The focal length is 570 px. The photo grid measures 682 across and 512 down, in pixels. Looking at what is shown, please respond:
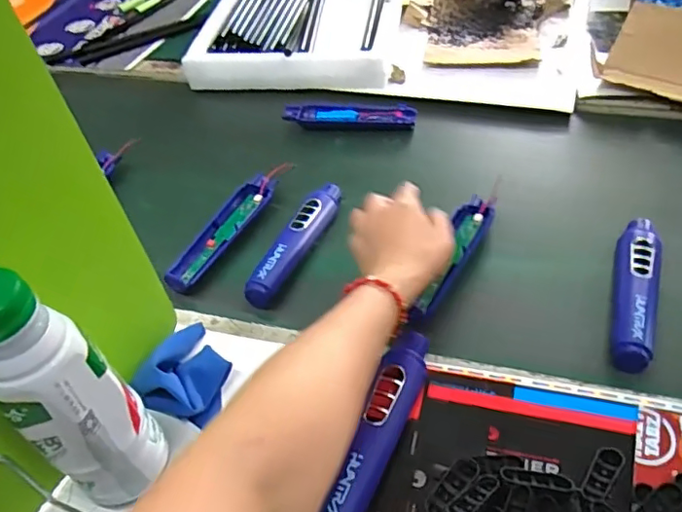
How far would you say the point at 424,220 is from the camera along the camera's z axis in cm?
46.6

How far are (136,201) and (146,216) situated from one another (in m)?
0.031

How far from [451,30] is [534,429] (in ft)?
2.190

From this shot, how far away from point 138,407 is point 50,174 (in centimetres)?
16.2

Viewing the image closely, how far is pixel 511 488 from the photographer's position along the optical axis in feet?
1.191

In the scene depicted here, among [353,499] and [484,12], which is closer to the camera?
[353,499]

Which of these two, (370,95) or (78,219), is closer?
(78,219)

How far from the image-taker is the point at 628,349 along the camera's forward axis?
44.1 cm

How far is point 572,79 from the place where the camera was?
743 millimetres

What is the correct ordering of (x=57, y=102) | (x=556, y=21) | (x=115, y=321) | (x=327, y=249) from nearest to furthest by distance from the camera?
(x=57, y=102), (x=115, y=321), (x=327, y=249), (x=556, y=21)

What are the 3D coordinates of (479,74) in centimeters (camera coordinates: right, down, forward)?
(19.2, -25.2, 78.0)

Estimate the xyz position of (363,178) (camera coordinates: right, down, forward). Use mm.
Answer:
(27, -91, 665)

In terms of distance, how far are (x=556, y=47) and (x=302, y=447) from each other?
2.407 feet

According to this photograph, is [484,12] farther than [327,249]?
Yes

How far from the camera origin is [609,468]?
1.219 ft

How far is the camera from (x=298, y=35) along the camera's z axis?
0.863m

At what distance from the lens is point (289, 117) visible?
29.01 inches

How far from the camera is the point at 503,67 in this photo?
30.99 inches

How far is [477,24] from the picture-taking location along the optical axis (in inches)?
34.92

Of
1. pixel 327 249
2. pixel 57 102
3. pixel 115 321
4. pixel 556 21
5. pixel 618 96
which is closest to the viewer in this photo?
pixel 57 102

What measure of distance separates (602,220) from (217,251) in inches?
18.82

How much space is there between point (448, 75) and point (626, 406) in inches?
20.77

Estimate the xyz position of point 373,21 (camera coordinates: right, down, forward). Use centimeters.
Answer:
(4.9, -35.4, 85.5)
